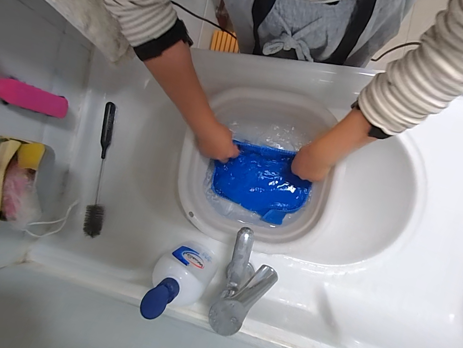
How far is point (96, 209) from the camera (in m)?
0.512
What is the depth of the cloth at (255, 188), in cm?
55.4
